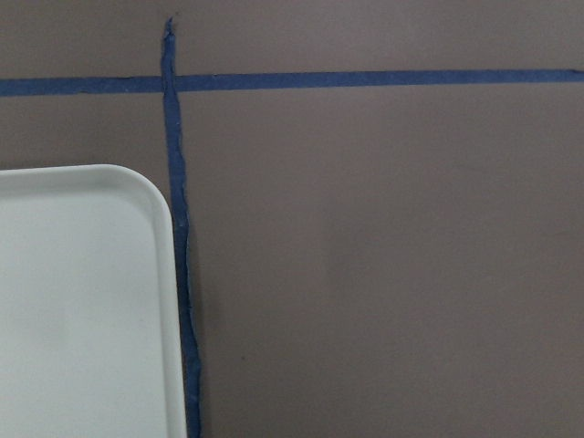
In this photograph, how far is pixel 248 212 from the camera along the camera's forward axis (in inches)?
10.03

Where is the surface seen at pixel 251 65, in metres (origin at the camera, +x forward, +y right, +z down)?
(0.264, -0.026, -0.097)

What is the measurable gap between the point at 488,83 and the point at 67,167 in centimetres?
27.7

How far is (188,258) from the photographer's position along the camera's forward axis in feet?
0.80

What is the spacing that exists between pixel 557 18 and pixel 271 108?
235 millimetres

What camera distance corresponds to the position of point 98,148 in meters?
0.24

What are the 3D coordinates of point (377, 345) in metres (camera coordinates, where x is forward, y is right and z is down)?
(0.264, 0.053, 0.077)

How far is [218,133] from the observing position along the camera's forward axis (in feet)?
0.84

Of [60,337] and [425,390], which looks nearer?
[60,337]

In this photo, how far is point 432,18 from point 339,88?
89 millimetres

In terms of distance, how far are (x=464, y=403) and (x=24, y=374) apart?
25.8 centimetres

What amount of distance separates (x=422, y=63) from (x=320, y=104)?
0.262ft

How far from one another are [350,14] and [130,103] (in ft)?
0.50

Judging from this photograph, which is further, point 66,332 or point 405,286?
point 405,286

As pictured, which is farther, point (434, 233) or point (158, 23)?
point (434, 233)

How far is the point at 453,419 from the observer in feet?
0.89

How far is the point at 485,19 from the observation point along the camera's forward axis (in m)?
0.30

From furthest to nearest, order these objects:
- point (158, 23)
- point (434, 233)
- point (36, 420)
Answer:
point (434, 233)
point (158, 23)
point (36, 420)

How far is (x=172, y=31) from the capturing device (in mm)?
256

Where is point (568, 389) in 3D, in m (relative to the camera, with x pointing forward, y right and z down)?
(0.290, 0.190, 0.116)

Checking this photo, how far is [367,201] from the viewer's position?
27.1cm

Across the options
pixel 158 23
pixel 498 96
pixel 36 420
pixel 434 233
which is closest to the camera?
pixel 36 420

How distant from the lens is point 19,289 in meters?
0.22
